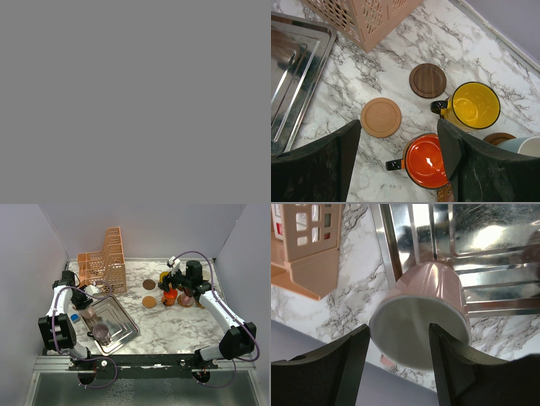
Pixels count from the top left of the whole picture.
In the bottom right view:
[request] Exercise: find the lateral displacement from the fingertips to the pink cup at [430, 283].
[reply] Right 2.7 centimetres.
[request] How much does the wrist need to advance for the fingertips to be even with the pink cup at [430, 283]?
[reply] 1.9 centimetres.
